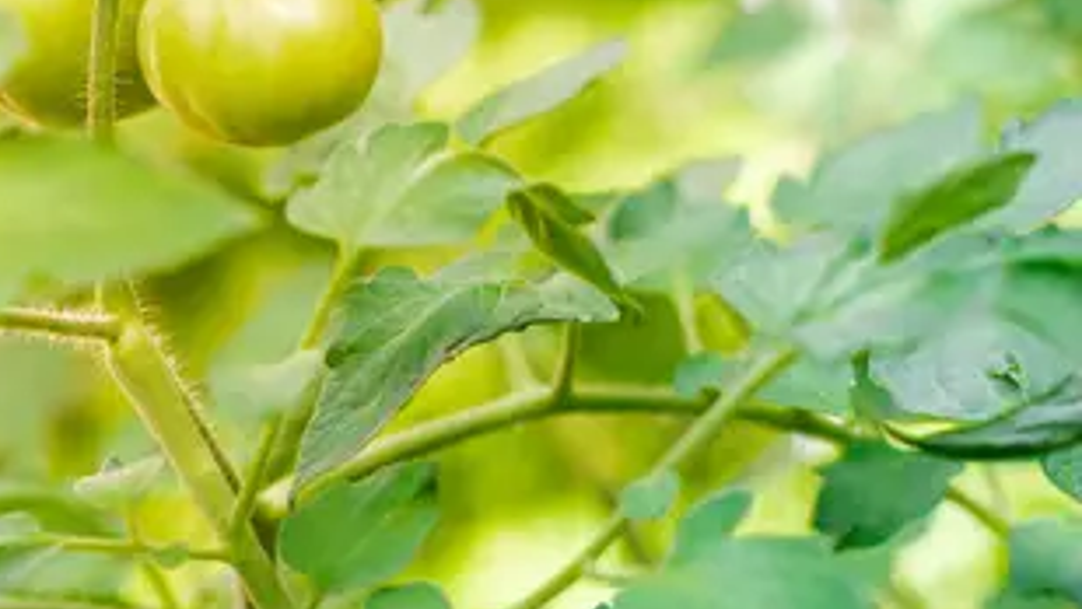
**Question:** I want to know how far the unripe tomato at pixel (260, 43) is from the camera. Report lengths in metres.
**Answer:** 0.90

